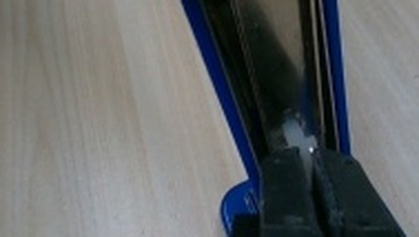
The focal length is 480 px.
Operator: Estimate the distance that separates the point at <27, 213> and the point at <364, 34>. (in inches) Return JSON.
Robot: {"result_in": 5.7}
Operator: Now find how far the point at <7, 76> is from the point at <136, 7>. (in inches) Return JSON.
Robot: {"result_in": 2.4}
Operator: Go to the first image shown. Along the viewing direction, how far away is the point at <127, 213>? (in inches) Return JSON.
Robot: {"result_in": 6.7}
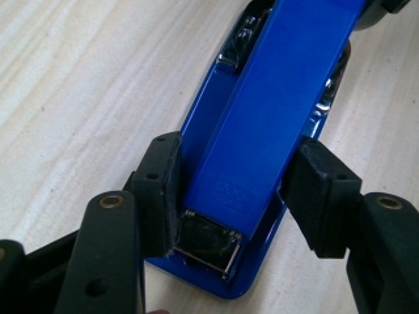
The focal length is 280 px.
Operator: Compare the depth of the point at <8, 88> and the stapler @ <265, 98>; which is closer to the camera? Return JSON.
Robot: {"result": "stapler @ <265, 98>"}
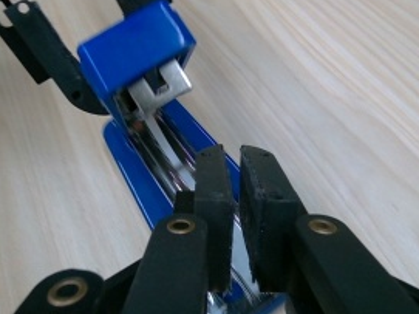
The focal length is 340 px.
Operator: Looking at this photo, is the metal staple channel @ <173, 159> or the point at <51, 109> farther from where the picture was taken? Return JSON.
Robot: {"result": "point at <51, 109>"}
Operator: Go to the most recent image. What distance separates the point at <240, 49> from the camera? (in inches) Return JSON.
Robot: {"result_in": 8.8}
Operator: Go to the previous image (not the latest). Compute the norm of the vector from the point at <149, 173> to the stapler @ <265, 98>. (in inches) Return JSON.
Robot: {"result_in": 1.6}
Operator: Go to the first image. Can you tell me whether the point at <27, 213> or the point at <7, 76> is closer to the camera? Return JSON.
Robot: {"result": "point at <27, 213>"}
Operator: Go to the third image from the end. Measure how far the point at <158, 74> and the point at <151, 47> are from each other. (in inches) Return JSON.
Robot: {"result_in": 0.6}
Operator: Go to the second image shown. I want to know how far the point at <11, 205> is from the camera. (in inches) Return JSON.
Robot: {"result_in": 4.4}
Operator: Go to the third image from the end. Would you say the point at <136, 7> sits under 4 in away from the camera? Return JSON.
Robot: {"result": false}
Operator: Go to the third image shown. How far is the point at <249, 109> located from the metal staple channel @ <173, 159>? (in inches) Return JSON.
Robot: {"result_in": 2.3}
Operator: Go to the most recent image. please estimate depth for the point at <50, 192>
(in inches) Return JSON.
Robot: {"result_in": 7.6}
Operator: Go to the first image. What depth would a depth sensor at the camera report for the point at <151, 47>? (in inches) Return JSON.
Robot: {"result_in": 8.1}
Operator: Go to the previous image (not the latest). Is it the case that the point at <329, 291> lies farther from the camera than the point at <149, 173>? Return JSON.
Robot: {"result": true}
